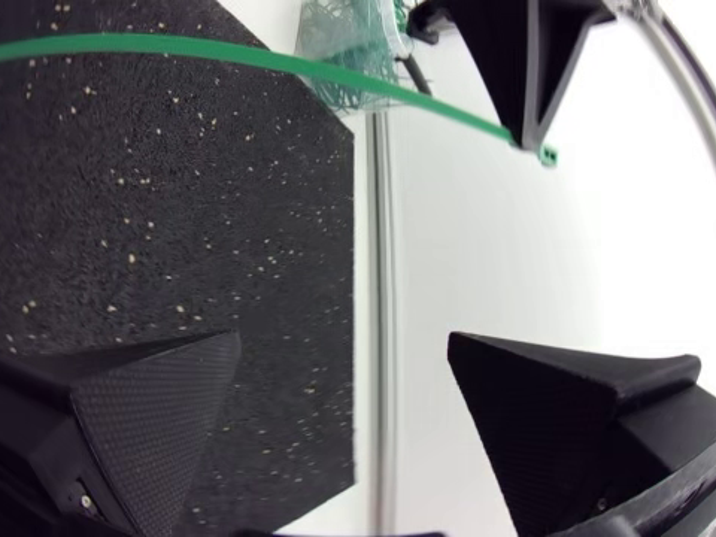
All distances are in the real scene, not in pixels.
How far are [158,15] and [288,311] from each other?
1.150 ft

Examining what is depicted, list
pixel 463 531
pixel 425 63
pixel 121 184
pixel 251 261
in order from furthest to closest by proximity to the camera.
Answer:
1. pixel 425 63
2. pixel 463 531
3. pixel 251 261
4. pixel 121 184

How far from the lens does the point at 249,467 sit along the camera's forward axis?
0.287 meters

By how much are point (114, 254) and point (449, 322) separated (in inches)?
20.41

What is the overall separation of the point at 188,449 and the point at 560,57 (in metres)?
0.181

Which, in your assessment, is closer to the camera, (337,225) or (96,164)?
(96,164)

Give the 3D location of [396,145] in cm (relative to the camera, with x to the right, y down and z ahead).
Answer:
(8.3, -26.5, 69.6)

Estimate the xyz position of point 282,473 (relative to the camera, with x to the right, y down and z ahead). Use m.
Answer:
(-0.083, 0.234, 0.328)

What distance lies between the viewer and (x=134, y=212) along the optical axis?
21.6cm

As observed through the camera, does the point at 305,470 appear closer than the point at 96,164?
No

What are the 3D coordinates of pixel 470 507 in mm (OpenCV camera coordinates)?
(207, 439, 481)

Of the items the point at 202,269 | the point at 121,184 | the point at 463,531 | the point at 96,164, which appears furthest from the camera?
the point at 463,531

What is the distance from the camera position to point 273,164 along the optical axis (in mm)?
377

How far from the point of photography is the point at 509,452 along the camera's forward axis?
0.245 feet

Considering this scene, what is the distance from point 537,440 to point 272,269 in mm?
329

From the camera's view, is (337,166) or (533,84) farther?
(337,166)

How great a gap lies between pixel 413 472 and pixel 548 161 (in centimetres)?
60.4

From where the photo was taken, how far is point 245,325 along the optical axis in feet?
1.038

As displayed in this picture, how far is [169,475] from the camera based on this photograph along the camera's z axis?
0.210 feet

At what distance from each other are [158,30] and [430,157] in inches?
21.67

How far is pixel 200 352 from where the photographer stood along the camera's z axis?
0.272 ft

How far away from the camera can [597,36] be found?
1.645 ft

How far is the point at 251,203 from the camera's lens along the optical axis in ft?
1.112
